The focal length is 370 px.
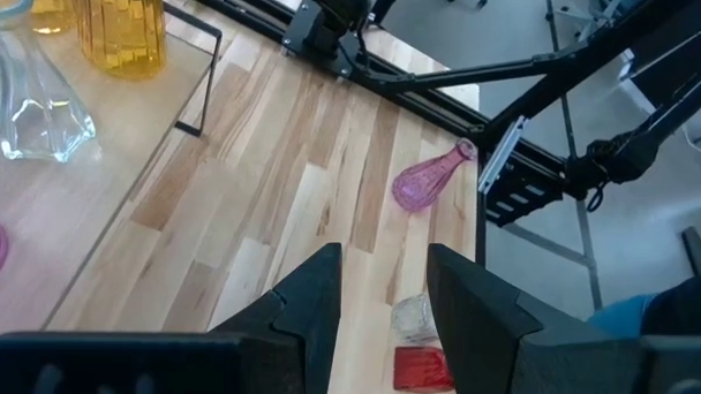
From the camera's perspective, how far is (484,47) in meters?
2.673

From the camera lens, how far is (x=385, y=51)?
0.739m

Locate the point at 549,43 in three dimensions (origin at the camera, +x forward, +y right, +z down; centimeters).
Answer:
(319.8, 173.1, -134.0)

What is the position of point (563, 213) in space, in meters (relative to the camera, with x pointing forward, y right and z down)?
(2.170, 1.252, 0.098)

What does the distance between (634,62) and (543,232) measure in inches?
100.05

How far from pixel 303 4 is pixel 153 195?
0.418 m

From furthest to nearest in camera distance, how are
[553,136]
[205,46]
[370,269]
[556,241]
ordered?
[553,136], [556,241], [205,46], [370,269]

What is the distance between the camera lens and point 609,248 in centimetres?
223.2

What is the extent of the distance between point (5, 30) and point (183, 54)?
0.505 ft

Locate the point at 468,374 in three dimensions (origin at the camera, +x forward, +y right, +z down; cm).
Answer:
(7.8, 2.5, 3.7)

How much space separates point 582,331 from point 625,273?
2.703 m

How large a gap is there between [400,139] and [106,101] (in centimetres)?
45.5

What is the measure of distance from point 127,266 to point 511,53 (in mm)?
3047

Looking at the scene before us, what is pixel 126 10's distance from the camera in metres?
0.291

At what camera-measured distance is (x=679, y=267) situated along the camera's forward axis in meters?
2.487

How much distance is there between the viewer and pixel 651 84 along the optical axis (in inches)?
131.72

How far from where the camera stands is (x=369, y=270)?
1.718ft

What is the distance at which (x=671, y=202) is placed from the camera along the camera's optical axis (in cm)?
288.1

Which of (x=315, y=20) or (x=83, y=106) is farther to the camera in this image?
(x=315, y=20)

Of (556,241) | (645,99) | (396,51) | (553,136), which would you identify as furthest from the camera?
(645,99)

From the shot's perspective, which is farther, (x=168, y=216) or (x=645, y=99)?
(x=645, y=99)

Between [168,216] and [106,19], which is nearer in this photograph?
[106,19]

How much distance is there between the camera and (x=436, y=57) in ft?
7.672
